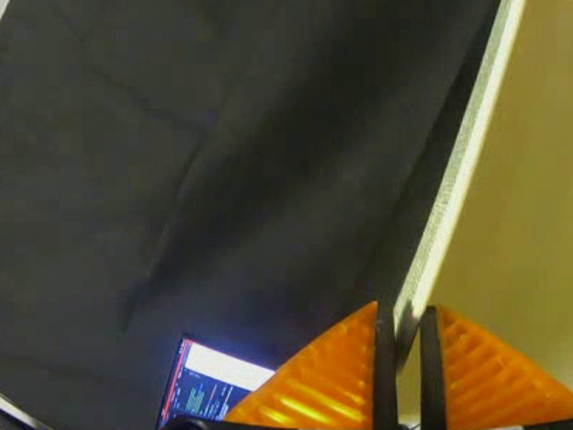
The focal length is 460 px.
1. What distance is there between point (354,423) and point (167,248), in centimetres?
The distance separating point (354,423) and point (167,248) is roughly 89.1 centimetres.
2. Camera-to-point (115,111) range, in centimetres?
In camera coordinates, point (115,111) has a depth of 96.9 centimetres.
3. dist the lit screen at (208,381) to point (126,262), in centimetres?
In the real scene, the lit screen at (208,381) and point (126,262) are separated by 32.7 centimetres, point to point.
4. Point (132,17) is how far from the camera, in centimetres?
Looking through the camera, point (132,17) is about 96.1 centimetres away.
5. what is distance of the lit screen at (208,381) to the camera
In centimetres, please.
The depth of the lit screen at (208,381) is 83.2 centimetres.
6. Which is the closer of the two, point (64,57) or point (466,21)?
Between point (64,57) and point (466,21), the lens is nearest to point (466,21).
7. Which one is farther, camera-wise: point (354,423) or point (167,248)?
Out of point (354,423) and point (167,248), the one further from the camera is point (167,248).
